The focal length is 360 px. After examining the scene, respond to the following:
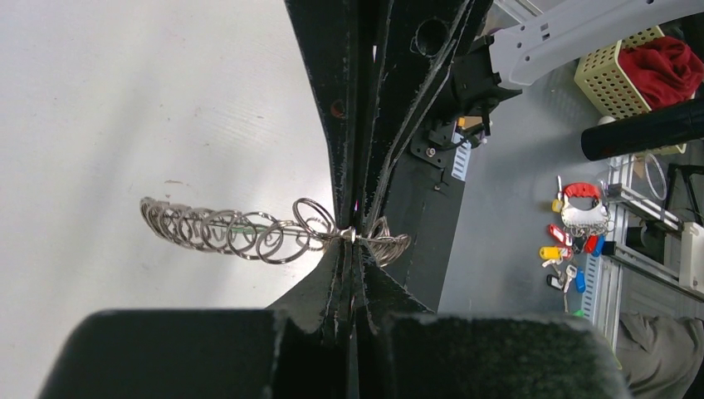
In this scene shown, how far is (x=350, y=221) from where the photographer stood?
0.142 metres

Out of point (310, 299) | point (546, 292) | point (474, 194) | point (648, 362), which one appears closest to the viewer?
point (310, 299)

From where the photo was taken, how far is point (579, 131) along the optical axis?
28.70 inches

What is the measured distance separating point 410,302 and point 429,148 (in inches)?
19.18

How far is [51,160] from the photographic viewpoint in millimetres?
350

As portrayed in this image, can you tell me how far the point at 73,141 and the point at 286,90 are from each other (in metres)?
0.235

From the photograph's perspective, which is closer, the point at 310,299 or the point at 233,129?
the point at 310,299

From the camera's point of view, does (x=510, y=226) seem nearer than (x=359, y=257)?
No

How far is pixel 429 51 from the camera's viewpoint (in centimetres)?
9.4

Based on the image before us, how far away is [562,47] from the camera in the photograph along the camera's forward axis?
1.237 ft

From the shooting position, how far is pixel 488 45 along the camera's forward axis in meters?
0.440

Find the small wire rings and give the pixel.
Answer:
[314,214]

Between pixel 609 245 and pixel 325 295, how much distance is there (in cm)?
81.9

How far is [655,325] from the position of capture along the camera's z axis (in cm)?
79.9

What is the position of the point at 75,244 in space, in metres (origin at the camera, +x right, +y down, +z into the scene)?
(-0.278, 0.042, 0.352)

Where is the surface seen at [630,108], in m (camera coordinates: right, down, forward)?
(0.557, -0.191, 0.725)

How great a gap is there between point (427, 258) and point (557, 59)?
11.91 inches

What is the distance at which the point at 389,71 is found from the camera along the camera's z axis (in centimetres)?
9.9
